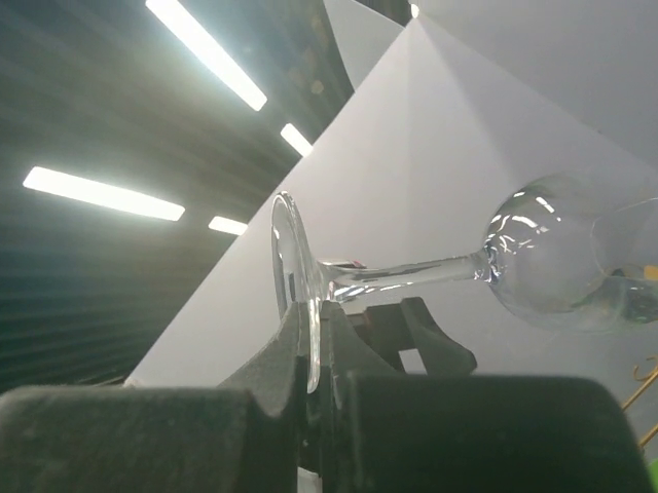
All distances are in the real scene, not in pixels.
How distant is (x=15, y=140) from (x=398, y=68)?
5.269ft

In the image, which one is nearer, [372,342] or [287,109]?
[372,342]

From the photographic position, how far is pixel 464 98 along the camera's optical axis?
893 millimetres

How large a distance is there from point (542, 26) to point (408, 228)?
0.413 metres

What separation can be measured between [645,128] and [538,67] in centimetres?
20.4

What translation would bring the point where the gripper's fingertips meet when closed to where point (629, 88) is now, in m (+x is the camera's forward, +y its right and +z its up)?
(0.534, 0.470, 0.260)

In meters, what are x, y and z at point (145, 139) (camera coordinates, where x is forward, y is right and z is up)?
(2.284, -0.946, 0.553)

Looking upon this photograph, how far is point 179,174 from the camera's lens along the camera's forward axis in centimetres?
267.1

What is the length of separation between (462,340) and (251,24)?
2084 millimetres

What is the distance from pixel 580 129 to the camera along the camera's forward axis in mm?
838

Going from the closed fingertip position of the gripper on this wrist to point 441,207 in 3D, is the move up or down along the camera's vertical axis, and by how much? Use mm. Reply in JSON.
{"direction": "up", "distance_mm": 96}

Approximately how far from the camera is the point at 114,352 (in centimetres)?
338.7

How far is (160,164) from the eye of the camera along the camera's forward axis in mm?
2504

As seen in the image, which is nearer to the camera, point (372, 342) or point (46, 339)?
point (372, 342)

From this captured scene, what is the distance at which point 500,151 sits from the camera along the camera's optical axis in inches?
34.29

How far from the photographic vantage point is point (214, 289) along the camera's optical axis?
100.2 centimetres

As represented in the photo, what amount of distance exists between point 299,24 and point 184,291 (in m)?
2.198

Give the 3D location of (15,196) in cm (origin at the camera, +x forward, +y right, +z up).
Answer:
(192.1, -137.2, 21.8)

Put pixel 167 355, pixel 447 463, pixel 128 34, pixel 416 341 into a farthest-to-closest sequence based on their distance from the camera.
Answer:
1. pixel 128 34
2. pixel 167 355
3. pixel 416 341
4. pixel 447 463

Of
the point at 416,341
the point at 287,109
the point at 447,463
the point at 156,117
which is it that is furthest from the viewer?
the point at 287,109

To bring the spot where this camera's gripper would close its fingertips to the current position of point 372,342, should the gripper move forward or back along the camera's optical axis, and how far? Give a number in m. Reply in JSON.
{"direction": "forward", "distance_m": 0.279}

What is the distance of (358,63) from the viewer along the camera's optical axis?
132.8cm

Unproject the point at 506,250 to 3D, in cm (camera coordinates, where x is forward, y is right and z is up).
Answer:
(16.6, 6.6, -0.1)

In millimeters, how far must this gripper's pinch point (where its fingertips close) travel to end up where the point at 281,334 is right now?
42

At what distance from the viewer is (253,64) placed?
2.535 meters

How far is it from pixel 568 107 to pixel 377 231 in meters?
0.424

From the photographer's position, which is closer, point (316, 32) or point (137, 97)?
point (137, 97)
